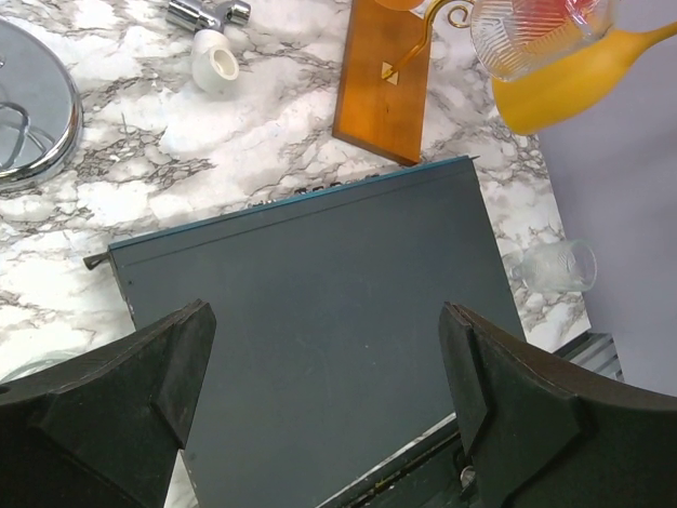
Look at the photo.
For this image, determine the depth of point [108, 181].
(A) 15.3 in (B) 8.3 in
A
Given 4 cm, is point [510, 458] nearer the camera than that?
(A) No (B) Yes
A
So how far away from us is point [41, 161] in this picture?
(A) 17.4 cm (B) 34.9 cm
B
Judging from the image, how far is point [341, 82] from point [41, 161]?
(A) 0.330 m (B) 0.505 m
A
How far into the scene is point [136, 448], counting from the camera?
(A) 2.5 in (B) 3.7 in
B
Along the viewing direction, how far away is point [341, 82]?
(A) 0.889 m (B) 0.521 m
B
